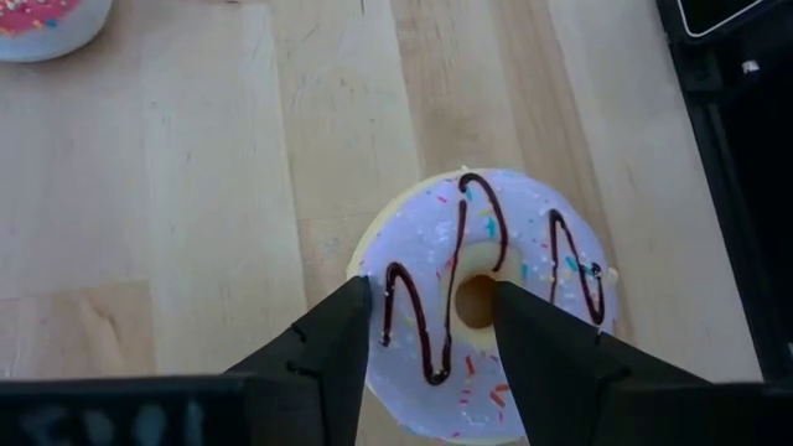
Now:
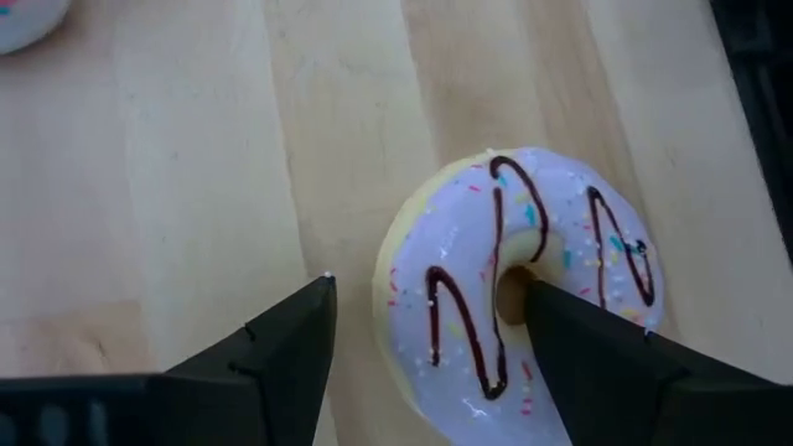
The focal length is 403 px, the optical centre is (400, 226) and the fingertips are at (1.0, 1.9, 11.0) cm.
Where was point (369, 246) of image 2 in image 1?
[351, 243]
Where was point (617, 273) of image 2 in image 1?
[569, 290]
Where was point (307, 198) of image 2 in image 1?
[306, 199]
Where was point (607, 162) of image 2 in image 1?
[576, 189]
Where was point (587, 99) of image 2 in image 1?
[559, 129]
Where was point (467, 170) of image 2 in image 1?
[440, 183]
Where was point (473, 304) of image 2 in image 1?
[427, 298]
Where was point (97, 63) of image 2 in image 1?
[126, 74]
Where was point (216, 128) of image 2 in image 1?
[226, 135]
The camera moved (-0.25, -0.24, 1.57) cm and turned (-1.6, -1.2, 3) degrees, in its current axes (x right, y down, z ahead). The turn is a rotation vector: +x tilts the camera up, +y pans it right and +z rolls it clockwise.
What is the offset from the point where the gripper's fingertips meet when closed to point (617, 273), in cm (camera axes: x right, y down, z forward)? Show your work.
Same point in image 1: (569, 290)
Lens distortion: small
Corrected for the turn = (569, 290) rotated by (1.6, 1.2, -3) degrees = (581, 270)
Disparity in x = 581 - 617 = -36 px
Pixels from centre = 581 - 400 = 181 px
Depth = (focal length * move right - pixels from centre * move ahead) / disparity = (403 * (-0.25) - 181 * 1.57) / (-36) = (-100.75 - 284.17) / (-36) = -384.92 / (-36) = 10.7 cm
Right of the camera = (x - centre x) * depth / focal length = (617 - 400) * 10.7 / 403 = 5.8 cm
Down from the camera = (y - centre y) * depth / focal length = (273 - 226) * 10.7 / 403 = 1.2 cm
From the fingertips = (right, down, depth) - fingertips = (5.8, 1.2, 10.7) - (1.0, 1.9, 11.0) = (4.8, -0.7, -0.3) cm
Between the fingers? maybe
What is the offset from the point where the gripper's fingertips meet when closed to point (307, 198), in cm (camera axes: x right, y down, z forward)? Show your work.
Same point in image 1: (306, 199)
Lens distortion: small
Corrected for the turn = (306, 199) rotated by (1.6, 1.2, -3) degrees = (313, 193)
Disparity in x = 313 - 307 = 6 px, too small to triangulate
Estimated depth ~ 11.9 cm
Right of the camera = (x - centre x) * depth / focal length = (307 - 400) * 11.9 / 403 = -2.7 cm
Down from the camera = (y - centre y) * depth / focal length = (198 - 226) * 11.9 / 403 = -0.8 cm
From the fingertips = (right, down, depth) - fingertips = (-2.7, -0.8, 11.9) - (1.0, 1.9, 11.0) = (-3.7, -2.7, 0.9) cm
Between the fingers? no
